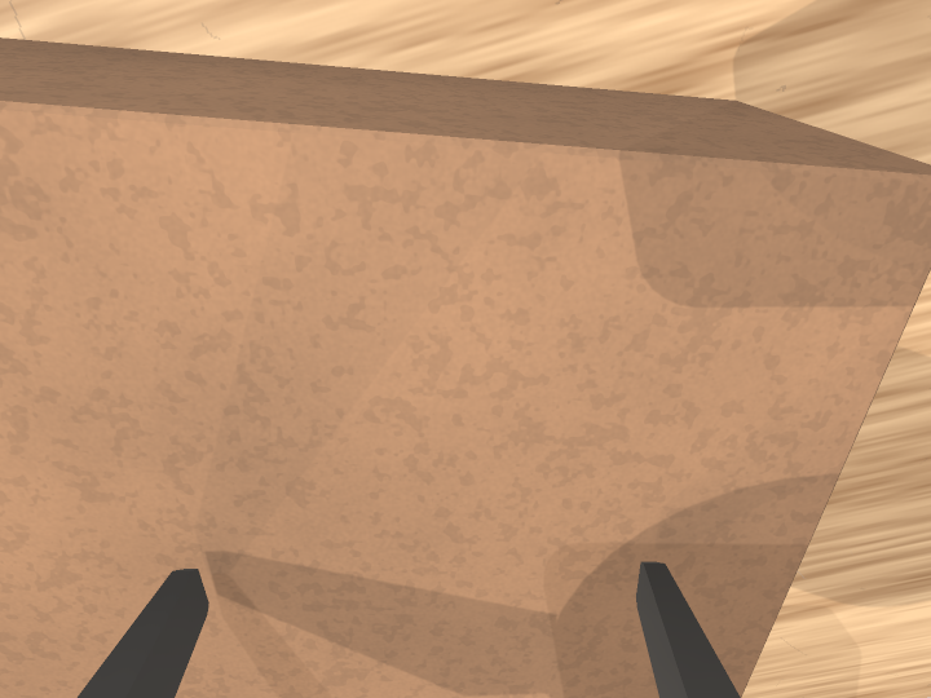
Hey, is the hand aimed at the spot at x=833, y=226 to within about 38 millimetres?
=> Nope
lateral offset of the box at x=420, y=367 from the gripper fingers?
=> 1 millimetre right
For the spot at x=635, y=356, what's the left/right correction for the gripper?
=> 30 millimetres right
